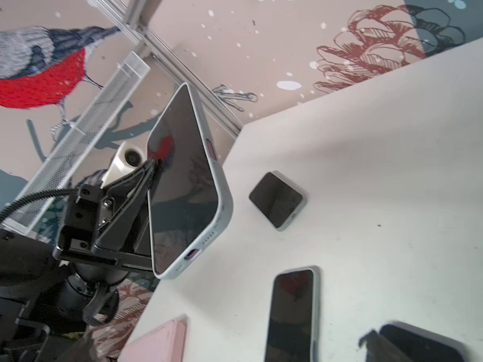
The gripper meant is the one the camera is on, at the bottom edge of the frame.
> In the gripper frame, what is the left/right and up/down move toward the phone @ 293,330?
Right 78 mm / down 209 mm
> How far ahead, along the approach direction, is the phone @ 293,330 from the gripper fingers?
176 mm
